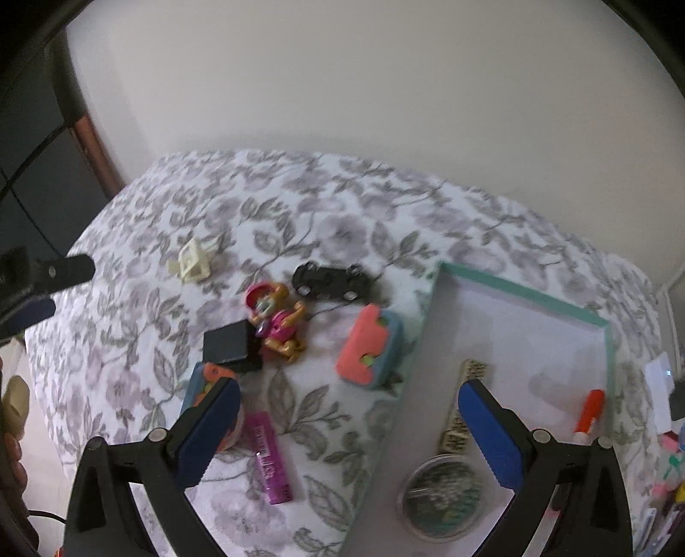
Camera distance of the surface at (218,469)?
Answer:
7.0 inches
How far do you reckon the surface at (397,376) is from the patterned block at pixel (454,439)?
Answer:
2.9 inches
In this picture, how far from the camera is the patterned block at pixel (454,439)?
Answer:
6.6 inches
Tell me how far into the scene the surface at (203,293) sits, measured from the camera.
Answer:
10.9 inches
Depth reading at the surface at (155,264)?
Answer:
12.3 inches
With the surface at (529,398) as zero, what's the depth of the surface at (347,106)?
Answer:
6.2 inches
